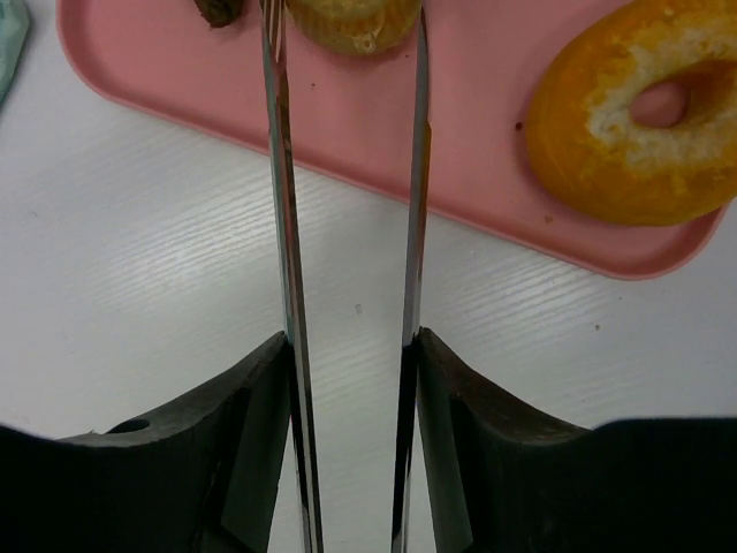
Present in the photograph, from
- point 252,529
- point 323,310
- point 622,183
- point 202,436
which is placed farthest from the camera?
point 323,310

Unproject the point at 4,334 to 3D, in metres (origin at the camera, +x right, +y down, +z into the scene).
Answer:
(-0.205, 0.031, 0.252)

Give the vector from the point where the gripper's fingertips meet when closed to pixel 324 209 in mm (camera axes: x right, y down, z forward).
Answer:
(-17, -54, 72)

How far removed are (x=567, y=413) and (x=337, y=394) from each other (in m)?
0.118

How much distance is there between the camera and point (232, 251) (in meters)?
0.230

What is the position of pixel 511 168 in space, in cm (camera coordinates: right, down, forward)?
(6.5, -5.1, 20.8)

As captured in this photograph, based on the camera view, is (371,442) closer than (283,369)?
No

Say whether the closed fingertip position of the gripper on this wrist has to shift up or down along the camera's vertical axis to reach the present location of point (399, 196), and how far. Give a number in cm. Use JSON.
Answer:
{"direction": "up", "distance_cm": 5.8}

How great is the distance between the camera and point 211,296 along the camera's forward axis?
0.236 m

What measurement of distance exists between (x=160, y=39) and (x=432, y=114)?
0.132 m

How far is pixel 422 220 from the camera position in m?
0.218

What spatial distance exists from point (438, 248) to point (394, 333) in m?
0.048

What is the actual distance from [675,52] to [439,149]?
94 millimetres

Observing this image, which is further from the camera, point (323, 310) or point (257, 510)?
point (323, 310)

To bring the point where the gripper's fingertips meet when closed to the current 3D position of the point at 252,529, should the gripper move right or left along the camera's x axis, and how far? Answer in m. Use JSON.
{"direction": "left", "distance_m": 0.020}

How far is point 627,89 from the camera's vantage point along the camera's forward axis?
0.167 meters

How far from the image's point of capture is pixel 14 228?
0.781 feet

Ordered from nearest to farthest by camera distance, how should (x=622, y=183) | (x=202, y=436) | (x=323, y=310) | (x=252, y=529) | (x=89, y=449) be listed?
(x=89, y=449) → (x=202, y=436) → (x=252, y=529) → (x=622, y=183) → (x=323, y=310)

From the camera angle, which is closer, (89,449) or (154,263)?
(89,449)

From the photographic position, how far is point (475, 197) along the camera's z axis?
21.2 cm

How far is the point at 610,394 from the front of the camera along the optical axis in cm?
22.7

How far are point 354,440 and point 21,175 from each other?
0.222m

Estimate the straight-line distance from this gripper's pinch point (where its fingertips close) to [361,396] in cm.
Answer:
10.0

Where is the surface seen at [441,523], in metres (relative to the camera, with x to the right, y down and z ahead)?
(0.016, 0.054, 0.100)

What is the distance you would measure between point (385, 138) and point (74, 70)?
15.5 cm

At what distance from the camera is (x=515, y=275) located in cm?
22.0

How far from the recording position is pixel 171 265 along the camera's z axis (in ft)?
0.770
